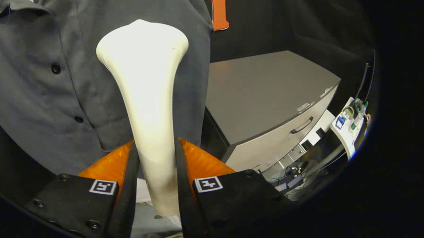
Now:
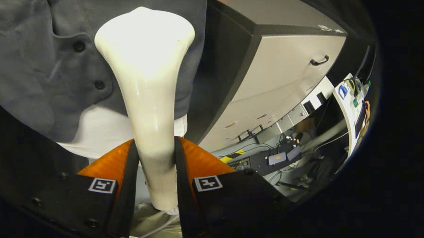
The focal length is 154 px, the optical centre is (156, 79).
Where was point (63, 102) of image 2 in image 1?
hidden
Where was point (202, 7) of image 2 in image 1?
[199, 126]
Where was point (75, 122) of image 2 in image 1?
hidden
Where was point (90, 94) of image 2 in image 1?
hidden
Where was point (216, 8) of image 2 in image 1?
[210, 122]
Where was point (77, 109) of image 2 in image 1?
hidden
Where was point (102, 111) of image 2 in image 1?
hidden
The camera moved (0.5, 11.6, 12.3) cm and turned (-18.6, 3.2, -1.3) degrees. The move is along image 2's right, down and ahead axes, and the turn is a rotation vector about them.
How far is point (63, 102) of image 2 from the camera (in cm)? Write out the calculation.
Match in image 1: hidden, so can't triangulate
Depth by eye ≈ 23.1 cm
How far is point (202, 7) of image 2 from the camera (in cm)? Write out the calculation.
Match in image 1: (199, 126)
Lens distortion: too large to triangulate
Depth by eye ≈ 16.8 cm
